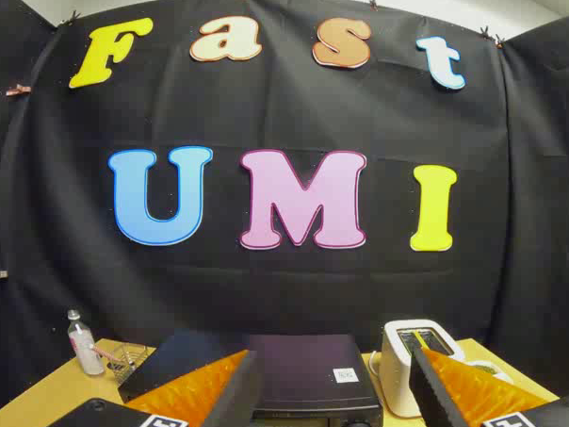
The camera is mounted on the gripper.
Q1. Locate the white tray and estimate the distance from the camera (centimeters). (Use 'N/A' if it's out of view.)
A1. N/A

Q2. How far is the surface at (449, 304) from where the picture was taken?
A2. 88.2 cm

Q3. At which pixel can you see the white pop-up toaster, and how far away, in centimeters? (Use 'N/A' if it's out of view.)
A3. (402, 367), 42.7 cm

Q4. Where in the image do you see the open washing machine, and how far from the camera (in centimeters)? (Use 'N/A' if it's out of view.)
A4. N/A

